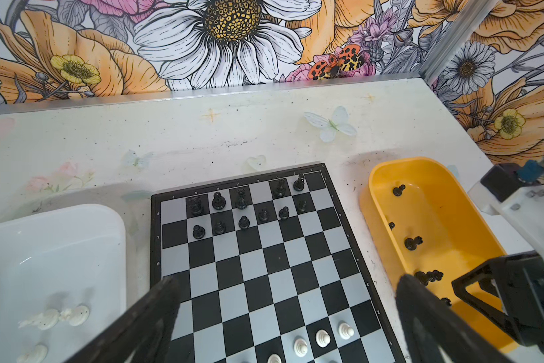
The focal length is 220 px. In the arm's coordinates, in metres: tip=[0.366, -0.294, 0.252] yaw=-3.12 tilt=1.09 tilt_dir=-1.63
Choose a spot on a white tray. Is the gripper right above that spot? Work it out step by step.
White tray: pixel (48, 225)
Where the gripper would land: (258, 319)
Gap right in the picture ≈ -0.249 m
Gap up in the picture ≈ 0.084 m
Picture right, in the arm's axes = (cos(yaw), sin(yaw)) = (cos(-3.12), sin(-3.12)) = (-1.000, -0.022)
Picture up, in the arm's axes = (-sin(yaw), cos(yaw)) = (0.022, -1.000)
Move = gap right * picture right + gap up * picture up = -0.249 * (-1.000, -0.022) + 0.084 * (0.022, -1.000) = (0.251, -0.079) m
Target = tip + move = (0.366, -0.294) + (0.251, -0.079) = (0.617, -0.373) m
Distance to move = sqrt(0.251^2 + (-0.079)^2) = 0.263 m
Lined up (within 0.02 m)? 0.263 >= 0.02, so no
